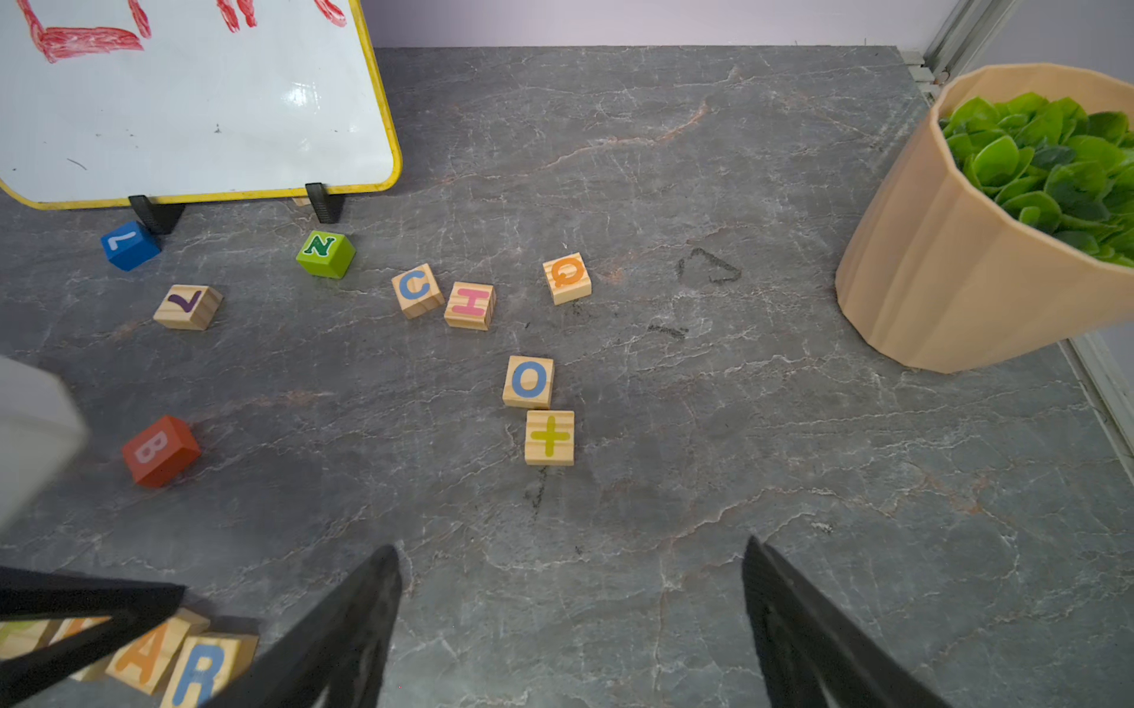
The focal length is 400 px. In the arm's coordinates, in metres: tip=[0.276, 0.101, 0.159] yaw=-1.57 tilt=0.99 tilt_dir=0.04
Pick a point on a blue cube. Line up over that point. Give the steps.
Blue cube: pixel (131, 245)
Spot straight below the gripper: (584, 583)
Error right in the picture ≈ -0.369 m
Error up in the picture ≈ 0.219 m
Picture right, in the arm's axes = (cos(yaw), sin(yaw)) = (cos(-1.57), sin(-1.57)) = (0.001, -1.000)
Picture up, in the arm's axes = (-sin(yaw), cos(yaw)) = (1.000, 0.001)
Move = error right * picture right + error up * picture up = -0.369 * (0.001, -1.000) + 0.219 * (1.000, 0.001) = (0.219, 0.369) m
Target = tip + move = (0.276, 0.101) + (0.219, 0.369) = (0.495, 0.470) m
Length of the move = sqrt(0.219^2 + 0.369^2) = 0.429 m
Lined up before the move (within 0.02 m)? 0.429 >= 0.02, so no
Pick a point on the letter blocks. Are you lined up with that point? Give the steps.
Letter blocks: pixel (147, 652)
Spot straight below the gripper: (584, 583)
Error right in the picture ≈ -0.222 m
Error up in the picture ≈ -0.032 m
Picture right, in the arm's axes = (cos(yaw), sin(yaw)) = (cos(-1.57), sin(-1.57)) = (0.001, -1.000)
Picture up, in the arm's axes = (-sin(yaw), cos(yaw)) = (1.000, 0.001)
Move = error right * picture right + error up * picture up = -0.222 * (0.001, -1.000) + (-0.032) * (1.000, 0.001) = (-0.032, 0.222) m
Target = tip + move = (0.276, 0.101) + (-0.032, 0.222) = (0.244, 0.323) m
Length of the move = sqrt((-0.032)^2 + 0.222^2) = 0.224 m
Lined up (within 0.02 m)? 0.224 >= 0.02, so no
